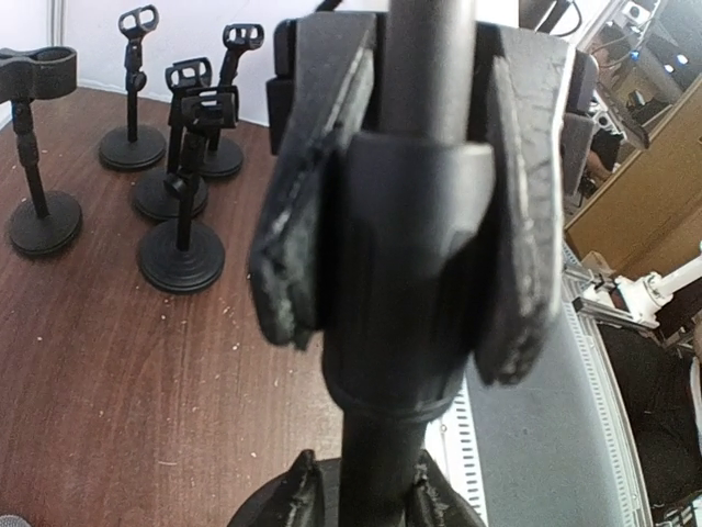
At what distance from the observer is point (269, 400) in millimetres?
376

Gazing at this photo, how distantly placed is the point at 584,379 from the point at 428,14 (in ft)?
2.472

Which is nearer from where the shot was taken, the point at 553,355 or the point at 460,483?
the point at 460,483

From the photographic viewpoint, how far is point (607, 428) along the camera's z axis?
559 millimetres

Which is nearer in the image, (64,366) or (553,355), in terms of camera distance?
(64,366)

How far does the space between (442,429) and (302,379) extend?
19.0cm

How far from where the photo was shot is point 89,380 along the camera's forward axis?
0.979 feet

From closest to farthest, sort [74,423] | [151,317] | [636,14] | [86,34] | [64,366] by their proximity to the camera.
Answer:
[74,423], [64,366], [151,317], [636,14], [86,34]

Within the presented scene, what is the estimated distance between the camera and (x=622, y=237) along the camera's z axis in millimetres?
2374

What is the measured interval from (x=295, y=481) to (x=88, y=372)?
356 millimetres

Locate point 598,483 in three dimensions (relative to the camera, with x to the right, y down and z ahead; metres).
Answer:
(0.405, 0.355, 0.472)

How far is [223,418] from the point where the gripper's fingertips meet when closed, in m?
0.302

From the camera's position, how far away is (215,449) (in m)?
0.320

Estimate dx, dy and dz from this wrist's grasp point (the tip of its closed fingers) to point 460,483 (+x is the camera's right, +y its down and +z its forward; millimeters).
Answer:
(122, 205, 304)

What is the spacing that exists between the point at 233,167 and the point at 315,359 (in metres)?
0.330

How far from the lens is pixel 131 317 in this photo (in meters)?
0.359

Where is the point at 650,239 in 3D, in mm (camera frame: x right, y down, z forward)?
(2143, -259, 2148)

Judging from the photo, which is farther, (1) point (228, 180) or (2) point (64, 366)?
(1) point (228, 180)

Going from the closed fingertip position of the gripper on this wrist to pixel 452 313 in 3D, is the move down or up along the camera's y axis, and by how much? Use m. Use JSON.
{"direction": "up", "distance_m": 0.048}

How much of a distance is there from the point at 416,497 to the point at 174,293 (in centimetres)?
40.1

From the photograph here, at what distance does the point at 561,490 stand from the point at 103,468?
23.38 inches

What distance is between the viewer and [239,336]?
406 mm

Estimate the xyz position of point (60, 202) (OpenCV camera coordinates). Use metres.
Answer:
(-0.400, -0.096, 0.375)

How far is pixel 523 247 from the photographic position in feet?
0.122

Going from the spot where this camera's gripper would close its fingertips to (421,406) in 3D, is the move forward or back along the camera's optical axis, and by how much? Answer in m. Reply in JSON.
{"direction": "back", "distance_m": 0.040}

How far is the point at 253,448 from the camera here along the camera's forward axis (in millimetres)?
337

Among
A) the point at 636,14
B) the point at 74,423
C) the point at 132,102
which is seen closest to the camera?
the point at 74,423
